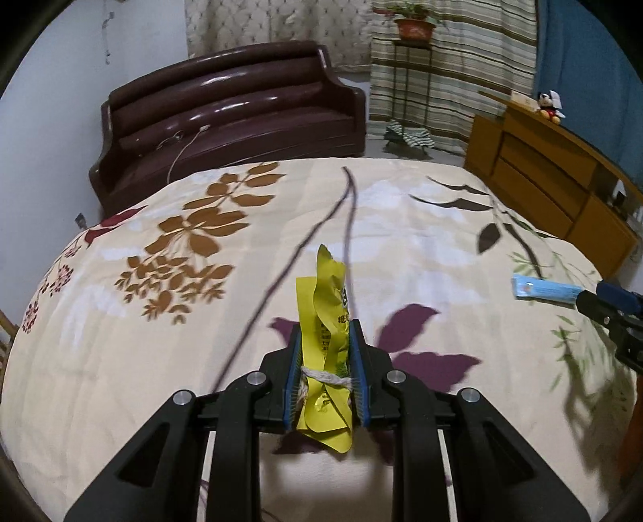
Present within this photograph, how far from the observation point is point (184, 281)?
0.182 m

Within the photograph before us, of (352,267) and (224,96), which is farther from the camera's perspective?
(224,96)

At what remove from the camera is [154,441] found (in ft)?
0.146

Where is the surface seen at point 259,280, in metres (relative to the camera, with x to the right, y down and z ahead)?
(-0.049, 0.008, 0.181)

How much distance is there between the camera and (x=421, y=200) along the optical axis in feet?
0.897

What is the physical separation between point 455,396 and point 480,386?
0.081 m

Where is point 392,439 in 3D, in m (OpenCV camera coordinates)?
(0.035, 0.090, 0.105)

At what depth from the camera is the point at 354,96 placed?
1370 mm

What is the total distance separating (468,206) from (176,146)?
1.687m

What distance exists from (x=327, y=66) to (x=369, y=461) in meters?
2.268

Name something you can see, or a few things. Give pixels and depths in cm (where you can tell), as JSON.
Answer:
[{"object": "potted plant", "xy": [414, 24]}, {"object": "dark maroon glossy leather sofa", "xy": [233, 108], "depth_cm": 142.5}, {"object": "crumpled yellow plastic snack wrapper", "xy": [328, 321], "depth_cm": 10.3}]

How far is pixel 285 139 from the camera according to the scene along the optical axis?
4.480 ft

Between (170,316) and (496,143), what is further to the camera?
(496,143)

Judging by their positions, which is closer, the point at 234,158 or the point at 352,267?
the point at 352,267

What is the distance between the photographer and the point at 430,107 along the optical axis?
1.562m

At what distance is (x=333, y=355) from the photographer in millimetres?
103

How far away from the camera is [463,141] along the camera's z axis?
5.508 ft

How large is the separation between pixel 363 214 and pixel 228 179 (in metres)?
0.223
